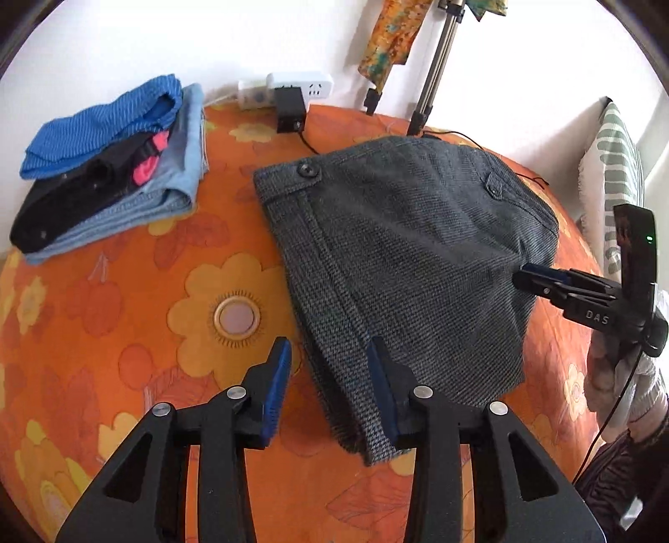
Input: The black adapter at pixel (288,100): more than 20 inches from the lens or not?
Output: no
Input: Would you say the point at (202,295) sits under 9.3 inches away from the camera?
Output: yes
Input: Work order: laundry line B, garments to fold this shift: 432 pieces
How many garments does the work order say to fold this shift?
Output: 432 pieces
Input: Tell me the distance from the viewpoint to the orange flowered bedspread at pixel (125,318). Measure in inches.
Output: about 5.7 inches
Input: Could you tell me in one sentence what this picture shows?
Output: Black grippers with blue-lined jaws are near a grey garment spread on an orange flowered cloth, with a stack of folded clothes to the left and a power strip by the white wall.
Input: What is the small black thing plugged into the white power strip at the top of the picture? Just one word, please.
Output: Adapter
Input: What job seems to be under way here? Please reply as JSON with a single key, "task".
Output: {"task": "folding clothes"}
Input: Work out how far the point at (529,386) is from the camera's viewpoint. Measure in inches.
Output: about 6.8 inches
